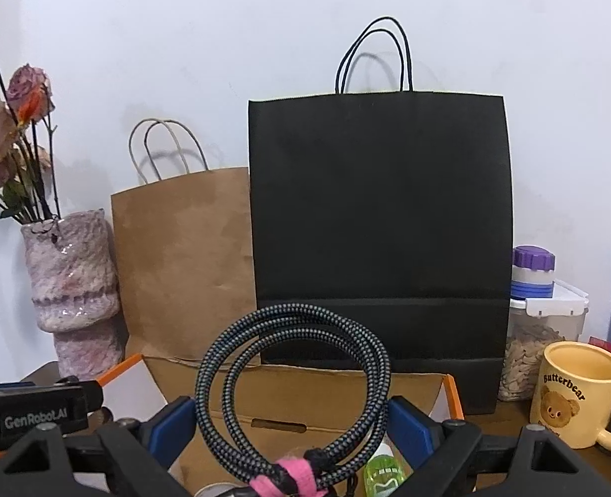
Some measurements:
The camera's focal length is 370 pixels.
Prompt: Compute the depth of the point at 475,214 in camera coordinates. No need to be exact.
Response: roughly 322 mm

Prompt: Who's farther from the camera here, the point at 312,378 or the point at 196,250?
Response: the point at 196,250

Prompt: Is the distance from the camera to the point at 356,191 smaller than the distance from the camera to the point at 552,139?
Response: yes

Prompt: What depth does the camera see the point at 353,305 at? No need to be exact.
Response: roughly 353 mm

Prompt: Depth reading at the point at 58,229? No need to be exact.
Response: roughly 382 mm

